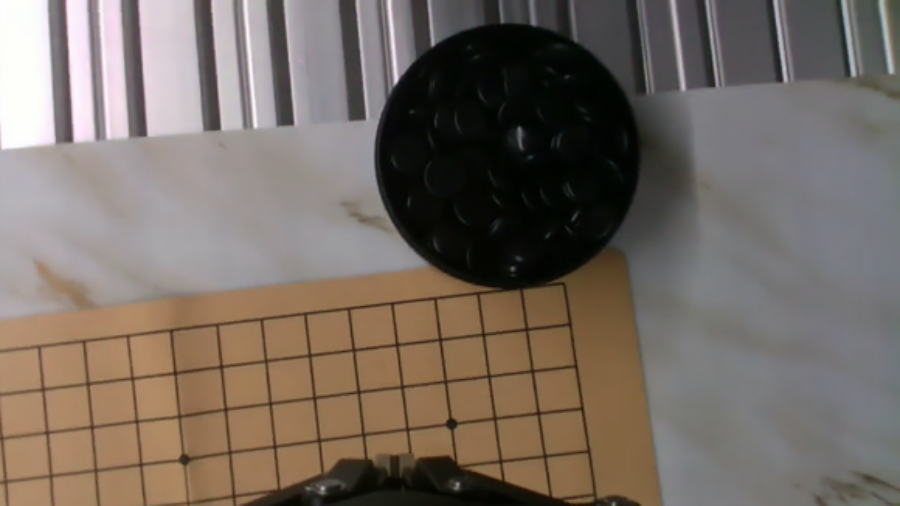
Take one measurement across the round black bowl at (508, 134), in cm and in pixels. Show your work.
Real size ≈ 12.8 cm
Opposite edges: (376, 156), (636, 156)
Apparent size = 636 − 376 = 260 px
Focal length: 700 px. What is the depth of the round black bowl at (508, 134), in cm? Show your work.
Depth = focal length × real size ÷ apparent size = 700 × 12.8 ÷ 260 = 34.5 cm
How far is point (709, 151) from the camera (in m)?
0.392
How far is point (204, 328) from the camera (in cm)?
37.7
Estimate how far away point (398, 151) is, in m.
0.344
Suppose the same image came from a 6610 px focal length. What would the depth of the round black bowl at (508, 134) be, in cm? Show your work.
Depth = focal length × real size ÷ apparent size = 6610 × 12.8 ÷ 260 = 325.4 cm
